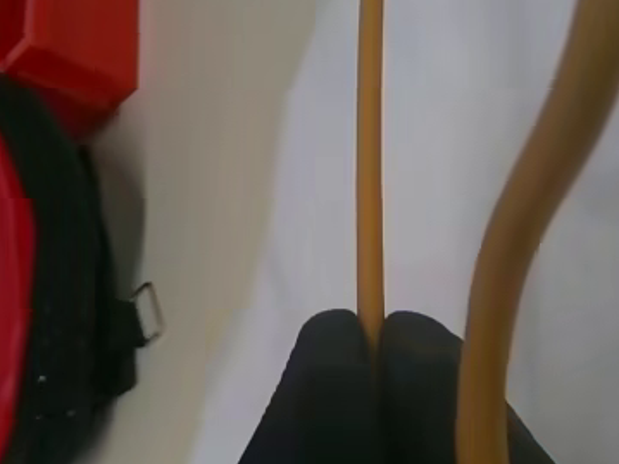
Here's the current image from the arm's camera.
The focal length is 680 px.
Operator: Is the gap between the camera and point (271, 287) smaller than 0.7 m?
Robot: yes
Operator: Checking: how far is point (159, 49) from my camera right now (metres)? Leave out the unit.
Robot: 0.439
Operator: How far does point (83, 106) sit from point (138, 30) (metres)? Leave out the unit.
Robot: 0.066
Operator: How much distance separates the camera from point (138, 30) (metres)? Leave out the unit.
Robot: 0.464
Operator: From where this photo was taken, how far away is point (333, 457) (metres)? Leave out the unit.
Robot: 0.062
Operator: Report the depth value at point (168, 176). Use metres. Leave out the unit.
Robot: 0.395
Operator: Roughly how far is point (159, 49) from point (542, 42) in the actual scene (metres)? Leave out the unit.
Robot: 0.281
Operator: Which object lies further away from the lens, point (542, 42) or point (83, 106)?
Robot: point (83, 106)
